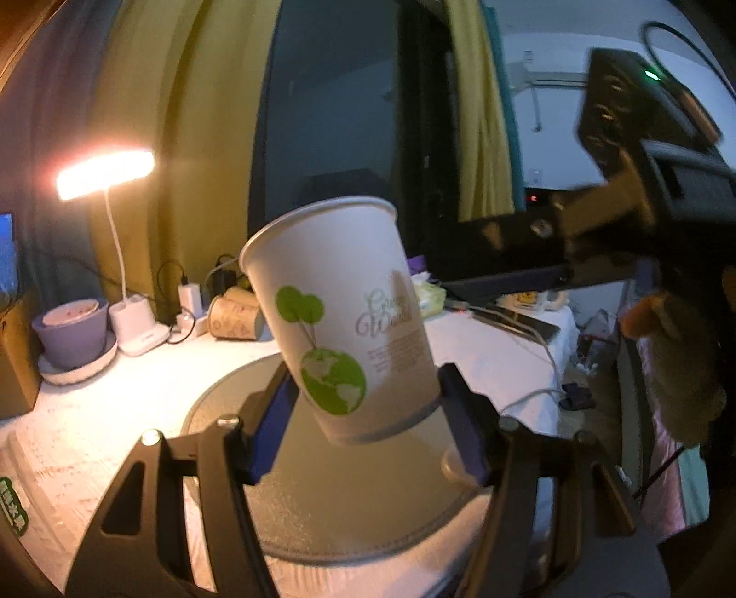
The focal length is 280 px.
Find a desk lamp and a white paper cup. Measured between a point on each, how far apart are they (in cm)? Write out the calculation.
Desk lamp: at (139, 333), depth ~ 38.1 cm
White paper cup: at (328, 271), depth ~ 9.1 cm
Offset in the image plane ~ 40.1 cm
Depth offset = 38.1 - 9.1 = 29.0 cm
Distance = sqrt(offset in the image plane**2 + depth offset**2) = sqrt(40.1**2 + 29.0**2) = 49.5 cm
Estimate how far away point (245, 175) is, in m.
0.516
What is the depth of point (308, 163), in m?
0.751
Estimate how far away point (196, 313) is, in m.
0.454
